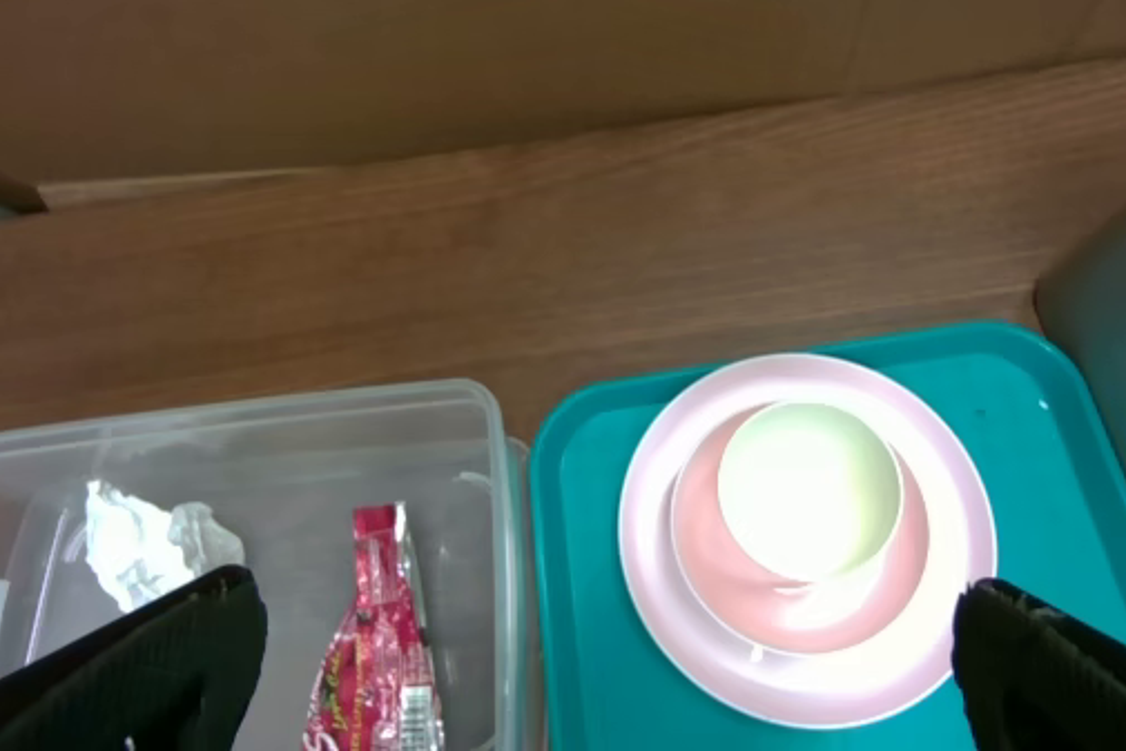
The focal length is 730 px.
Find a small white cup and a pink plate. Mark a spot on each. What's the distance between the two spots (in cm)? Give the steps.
Small white cup: at (812, 475), depth ≈ 30.3 cm
Pink plate: at (826, 691), depth ≈ 34.3 cm
Difference across the image ≈ 11.1 cm
Depth difference = 34.3 − 30.3 = 4.0 cm
Total distance = √(difference across the image² + depth difference²) = √(11.1² + 4.0²) = 11.8 cm
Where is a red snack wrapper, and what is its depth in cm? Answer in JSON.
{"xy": [375, 709], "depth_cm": 35.7}
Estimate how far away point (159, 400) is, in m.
0.471
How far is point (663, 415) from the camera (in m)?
0.392
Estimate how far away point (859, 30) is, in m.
0.443
